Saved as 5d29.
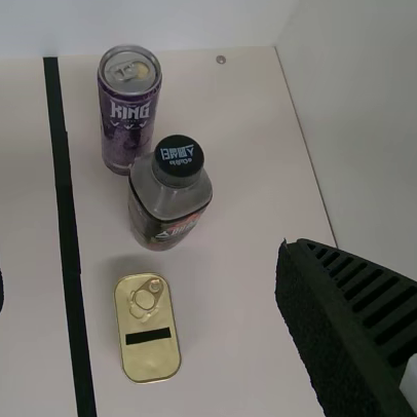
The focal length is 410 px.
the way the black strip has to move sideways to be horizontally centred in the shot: right.
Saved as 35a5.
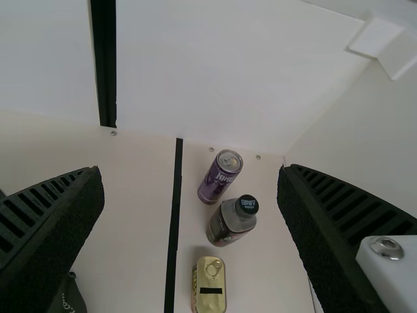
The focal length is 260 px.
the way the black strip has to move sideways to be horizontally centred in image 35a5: right.
